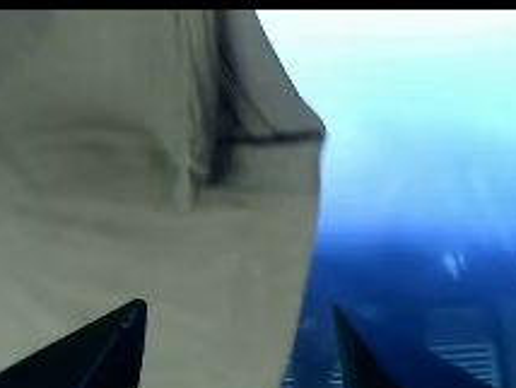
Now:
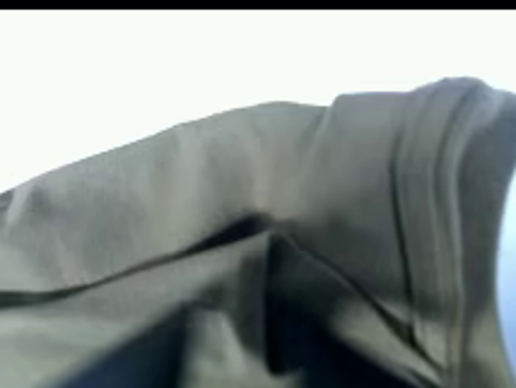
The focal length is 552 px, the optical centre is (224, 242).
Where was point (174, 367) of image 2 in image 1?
on the gripper
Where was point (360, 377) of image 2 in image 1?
on the gripper
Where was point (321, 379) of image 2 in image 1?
on the gripper
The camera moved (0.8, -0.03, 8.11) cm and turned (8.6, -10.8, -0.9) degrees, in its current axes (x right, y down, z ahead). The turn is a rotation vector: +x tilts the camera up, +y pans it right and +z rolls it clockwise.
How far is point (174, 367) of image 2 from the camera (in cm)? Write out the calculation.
Match in image 1: it moves with the camera, so can't triangulate
Estimated depth: about 13.2 cm
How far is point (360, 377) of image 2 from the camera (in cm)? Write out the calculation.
Match in image 1: it moves with the camera, so can't triangulate
Estimated depth: about 11.3 cm
